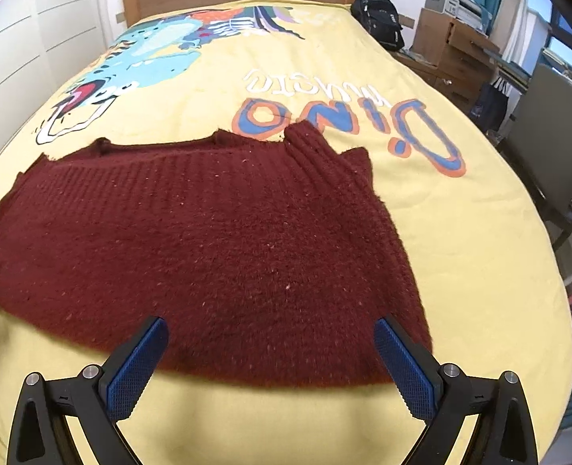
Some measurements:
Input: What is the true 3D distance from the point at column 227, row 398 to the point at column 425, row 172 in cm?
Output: 31.6
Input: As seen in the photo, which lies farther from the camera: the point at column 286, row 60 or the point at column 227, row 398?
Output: point at column 286, row 60
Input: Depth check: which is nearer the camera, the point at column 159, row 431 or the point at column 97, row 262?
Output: point at column 159, row 431
